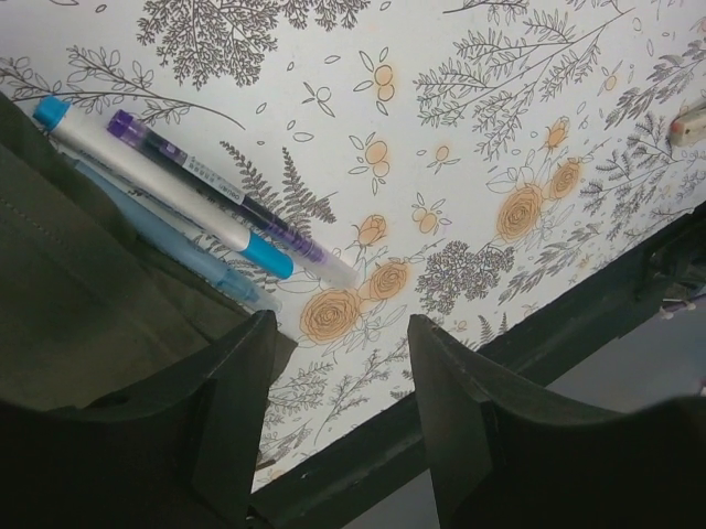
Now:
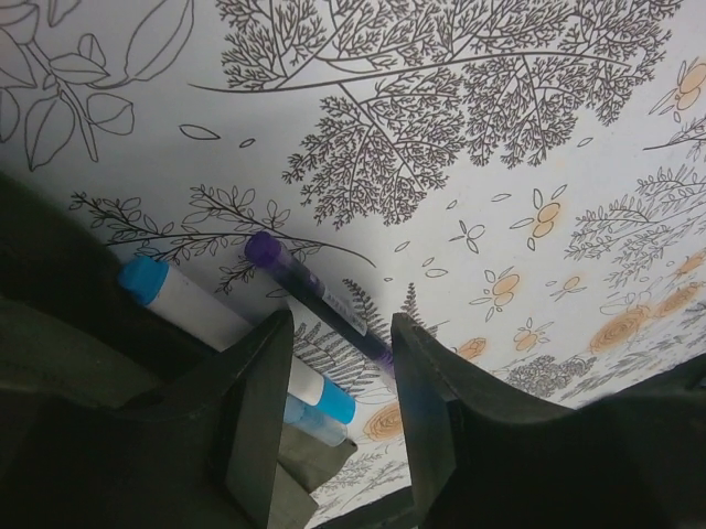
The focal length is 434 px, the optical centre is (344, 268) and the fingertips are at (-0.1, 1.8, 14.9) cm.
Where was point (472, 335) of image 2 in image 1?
[368, 211]
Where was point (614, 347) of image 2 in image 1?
[527, 235]
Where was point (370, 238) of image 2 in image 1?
[230, 99]
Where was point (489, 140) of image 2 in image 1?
[299, 5]
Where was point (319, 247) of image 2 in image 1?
[188, 107]
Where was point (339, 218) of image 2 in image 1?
[196, 79]
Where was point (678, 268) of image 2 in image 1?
[546, 140]
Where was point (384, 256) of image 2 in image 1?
[248, 118]
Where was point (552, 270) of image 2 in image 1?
[415, 137]
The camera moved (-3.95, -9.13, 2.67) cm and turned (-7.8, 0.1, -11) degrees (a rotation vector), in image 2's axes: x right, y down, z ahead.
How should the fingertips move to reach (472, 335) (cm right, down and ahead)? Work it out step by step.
Match in image 1: (368, 211)
Lens distortion: small
With the camera's turn undone = (368, 211) rotated by (7.8, -0.1, 11) degrees = (384, 156)
Shift in y = 156 - 335 = -179 px
Pixels from centre = 156 - 268 = -112 px
Depth = (focal length × move down - pixels from centre × move ahead) / shift = (434 × (-9.13) - (-112) × 2.67) / (-179) = (-3962.42 - (-299.04)) / (-179) = -3663.38 / (-179) = 20.5 cm
Right of the camera = (x - centre x) × depth / focal length = (472 - 344) × 20.5 / 434 = 6.0 cm
Down from the camera = (y - centre y) × depth / focal length = (335 - 268) × 20.5 / 434 = 3.2 cm
Offset = (right, down, depth) - fingertips = (6.0, 3.2, 20.5) - (-0.1, 1.8, 14.9) = (6.1, 1.4, 5.6) cm
Is that point where the fingertips would close? no
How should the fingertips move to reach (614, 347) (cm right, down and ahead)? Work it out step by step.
Match in image 1: (527, 235)
Lens distortion: small
With the camera's turn undone = (527, 235) rotated by (7.8, -0.1, 11) degrees = (537, 211)
Shift in y = 211 - 347 = -136 px
Pixels from centre = 211 - 268 = -57 px
Depth = (focal length × move down - pixels from centre × move ahead) / shift = (434 × (-9.13) - (-57) × 2.67) / (-136) = (-3962.42 - (-152.19)) / (-136) = -3810.23 / (-136) = 28.0 cm
Right of the camera ≈ 17.7 cm
Down from the camera ≈ 5.2 cm
Offset = (right, down, depth) - fingertips = (17.7, 5.2, 28.0) - (-0.1, 1.8, 14.9) = (17.8, 3.4, 13.1) cm
Is that point where the fingertips would close? no
